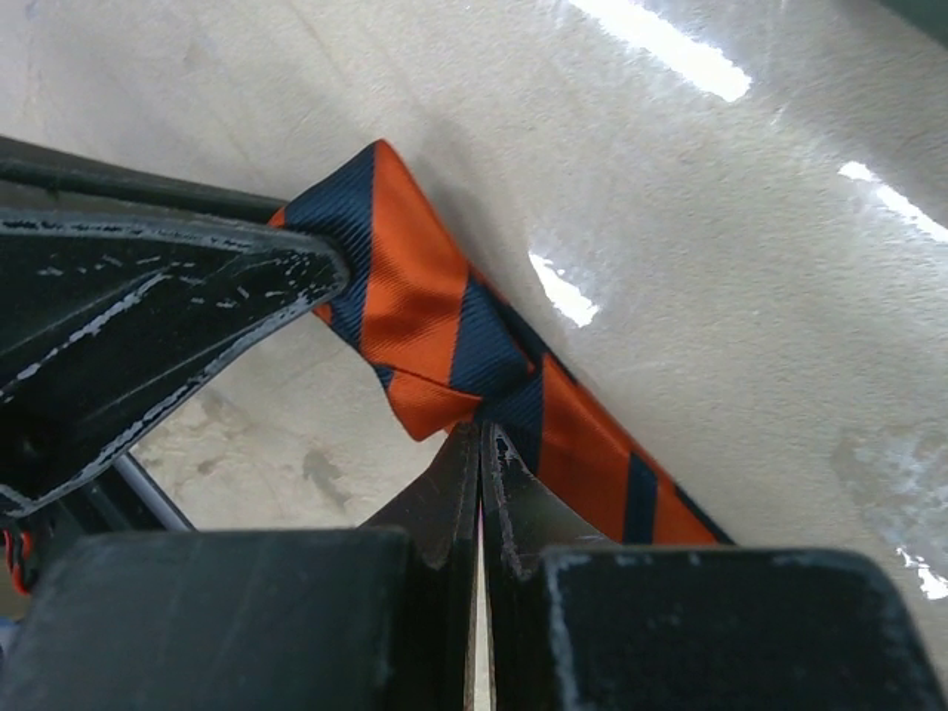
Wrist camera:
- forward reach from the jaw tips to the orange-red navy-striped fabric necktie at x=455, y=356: 8 mm
